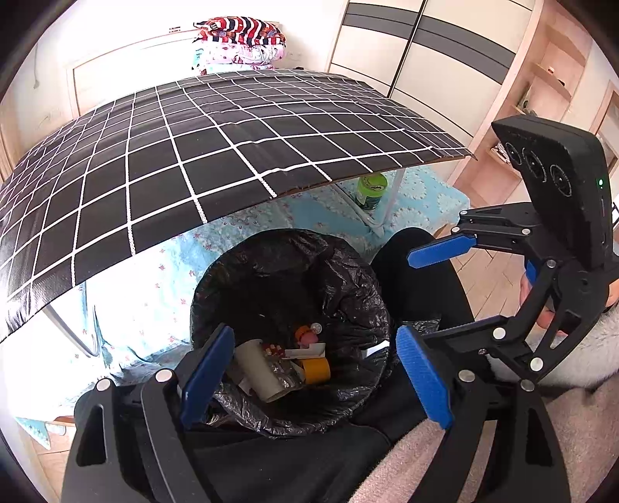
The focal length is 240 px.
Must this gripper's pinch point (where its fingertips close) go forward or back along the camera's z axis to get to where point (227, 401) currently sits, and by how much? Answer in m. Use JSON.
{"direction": "forward", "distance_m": 0.057}

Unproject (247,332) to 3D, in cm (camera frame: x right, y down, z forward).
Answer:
(-10.5, 10.4, 34.5)

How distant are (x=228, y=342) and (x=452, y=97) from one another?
191.7 centimetres

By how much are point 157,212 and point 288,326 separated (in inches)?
11.82

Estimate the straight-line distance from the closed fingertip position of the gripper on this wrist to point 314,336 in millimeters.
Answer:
271

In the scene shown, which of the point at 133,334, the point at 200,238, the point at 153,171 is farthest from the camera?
the point at 200,238

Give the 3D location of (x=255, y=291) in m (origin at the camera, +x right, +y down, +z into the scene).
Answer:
(-0.079, 0.035, 0.303)

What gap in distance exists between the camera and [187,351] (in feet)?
1.120

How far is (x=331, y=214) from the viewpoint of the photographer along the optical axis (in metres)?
0.556

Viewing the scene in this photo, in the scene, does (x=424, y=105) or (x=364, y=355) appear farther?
(x=424, y=105)

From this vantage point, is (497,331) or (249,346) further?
(249,346)

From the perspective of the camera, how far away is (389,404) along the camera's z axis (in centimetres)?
22.8

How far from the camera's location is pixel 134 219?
0.117 meters

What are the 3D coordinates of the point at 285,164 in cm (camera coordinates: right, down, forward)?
(-2.4, -7.8, 17.3)

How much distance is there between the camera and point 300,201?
1.813 ft

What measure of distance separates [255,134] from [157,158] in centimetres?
9.3

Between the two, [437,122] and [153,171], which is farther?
[437,122]

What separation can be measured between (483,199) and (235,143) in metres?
2.158

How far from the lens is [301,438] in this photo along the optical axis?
19.8cm

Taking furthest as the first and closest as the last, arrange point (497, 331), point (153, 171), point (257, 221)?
point (257, 221) → point (153, 171) → point (497, 331)

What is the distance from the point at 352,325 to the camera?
33.1cm

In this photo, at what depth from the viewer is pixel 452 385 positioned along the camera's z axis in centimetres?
6.7

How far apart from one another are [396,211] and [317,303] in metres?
0.415

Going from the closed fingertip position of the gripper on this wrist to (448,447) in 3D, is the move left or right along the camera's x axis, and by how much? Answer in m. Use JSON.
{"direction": "right", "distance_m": 0.037}

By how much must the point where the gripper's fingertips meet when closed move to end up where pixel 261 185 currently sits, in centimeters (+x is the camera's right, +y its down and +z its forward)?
(-3.7, -8.8, 2.2)

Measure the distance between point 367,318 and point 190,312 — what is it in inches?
8.56

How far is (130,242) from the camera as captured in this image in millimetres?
108
